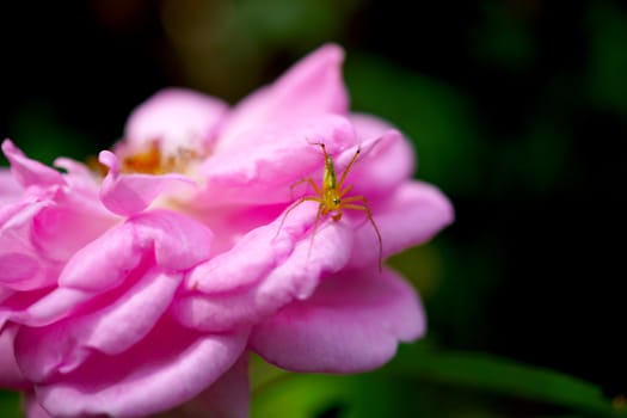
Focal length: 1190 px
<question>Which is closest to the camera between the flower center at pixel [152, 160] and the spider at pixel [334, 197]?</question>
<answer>The spider</answer>
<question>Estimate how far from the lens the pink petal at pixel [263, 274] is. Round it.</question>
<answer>13 cm</answer>
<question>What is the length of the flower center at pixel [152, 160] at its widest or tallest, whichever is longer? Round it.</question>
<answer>2 cm</answer>
